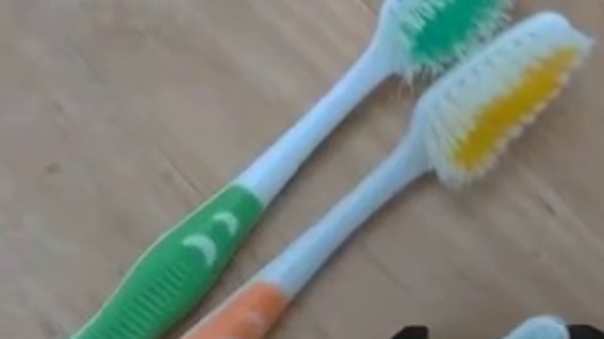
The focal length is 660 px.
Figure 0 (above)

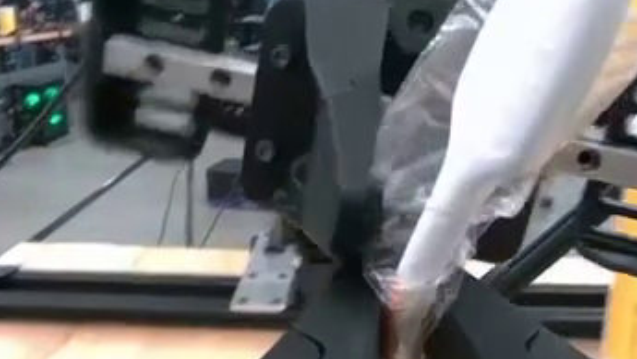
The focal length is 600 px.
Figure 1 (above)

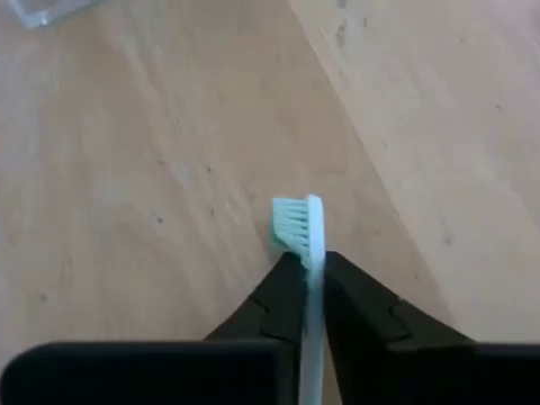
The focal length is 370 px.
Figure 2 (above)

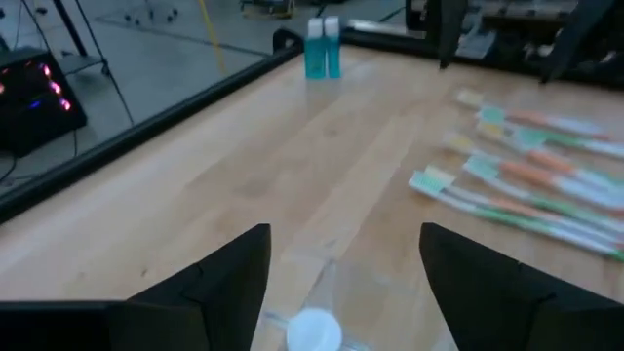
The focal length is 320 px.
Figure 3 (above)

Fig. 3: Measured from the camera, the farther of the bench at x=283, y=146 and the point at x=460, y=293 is the bench at x=283, y=146.
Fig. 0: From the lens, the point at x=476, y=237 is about 4in away.
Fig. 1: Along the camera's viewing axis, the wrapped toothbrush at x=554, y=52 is 3in out.
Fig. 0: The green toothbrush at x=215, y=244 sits 4in from the camera.
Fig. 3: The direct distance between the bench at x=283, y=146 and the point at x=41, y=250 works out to 10in.
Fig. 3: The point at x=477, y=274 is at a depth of 3in.
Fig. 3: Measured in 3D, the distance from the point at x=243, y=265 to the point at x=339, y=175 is 11in.
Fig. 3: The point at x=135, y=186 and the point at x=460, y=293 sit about 14in from each other.
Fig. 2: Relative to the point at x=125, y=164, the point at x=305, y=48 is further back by 1in.
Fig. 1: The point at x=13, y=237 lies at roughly 116in from the camera.
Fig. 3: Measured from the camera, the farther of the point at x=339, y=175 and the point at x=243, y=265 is the point at x=339, y=175.
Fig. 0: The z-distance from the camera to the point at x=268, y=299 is 4in.
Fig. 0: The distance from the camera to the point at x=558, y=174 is 4in.
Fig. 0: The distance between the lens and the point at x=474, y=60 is 4in.
